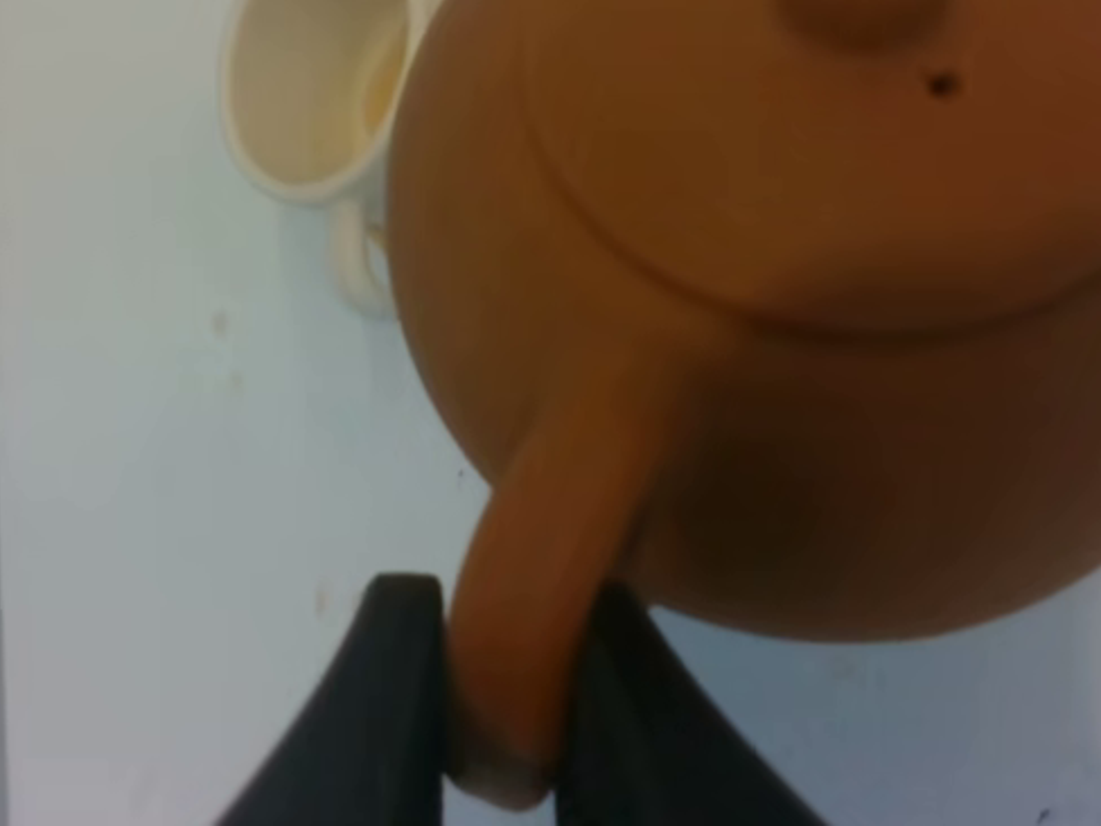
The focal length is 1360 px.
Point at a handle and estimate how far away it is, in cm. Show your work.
Pixel: (357, 278)
Endpoints: (337, 203), (373, 317)
Size in the image = sqrt((373 - 337)^2 + (317 - 203)^2) = 120 px
Real size: about 2.1 cm
Depth = focal length * real size / size in the image = 1360 * 2.1 / 120 = 23.8 cm
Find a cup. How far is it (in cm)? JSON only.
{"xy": [341, 1], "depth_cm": 26.8}
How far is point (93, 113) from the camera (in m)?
0.362
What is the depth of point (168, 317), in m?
0.333
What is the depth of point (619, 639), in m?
0.104
